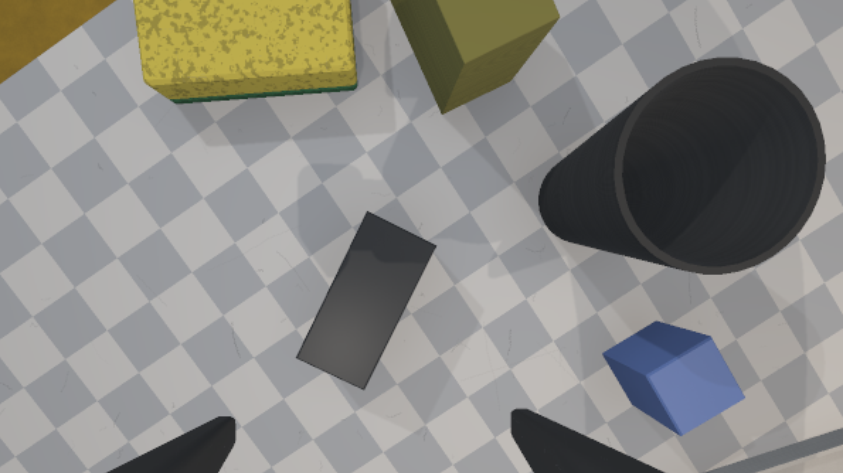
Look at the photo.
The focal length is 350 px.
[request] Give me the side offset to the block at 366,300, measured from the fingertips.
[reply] left by 0.4 cm
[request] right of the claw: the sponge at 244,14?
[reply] no
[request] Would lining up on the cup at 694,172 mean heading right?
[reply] yes
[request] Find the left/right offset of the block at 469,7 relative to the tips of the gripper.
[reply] right by 4.2 cm
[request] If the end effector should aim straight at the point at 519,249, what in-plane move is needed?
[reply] right by 9.2 cm / up by 5.1 cm
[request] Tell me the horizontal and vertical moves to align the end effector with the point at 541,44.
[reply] right by 10.2 cm / up by 17.6 cm
